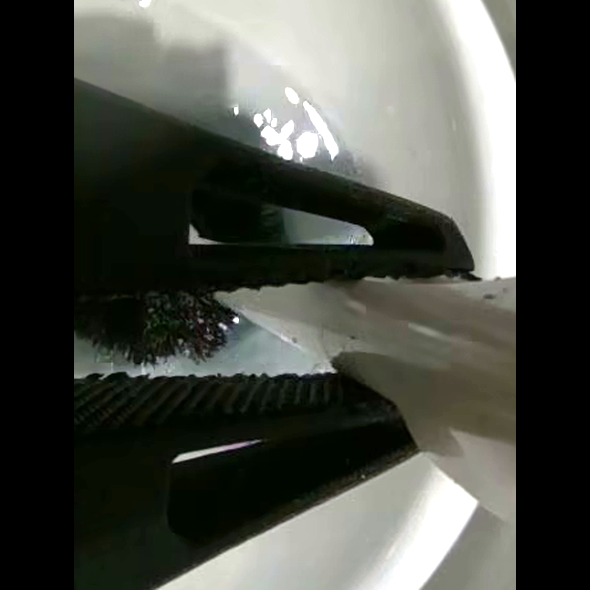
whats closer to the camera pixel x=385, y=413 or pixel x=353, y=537 Pixel x=385, y=413, it seems.
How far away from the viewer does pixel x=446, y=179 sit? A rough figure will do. 240 millimeters from the camera.
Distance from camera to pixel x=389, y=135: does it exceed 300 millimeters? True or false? False
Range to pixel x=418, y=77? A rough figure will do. Maybe 234 millimeters.
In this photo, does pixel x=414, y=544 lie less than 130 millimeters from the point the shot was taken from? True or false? False
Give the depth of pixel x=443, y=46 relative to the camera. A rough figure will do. 219 millimeters from the camera.
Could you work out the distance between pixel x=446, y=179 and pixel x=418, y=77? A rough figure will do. I get 30 millimeters.
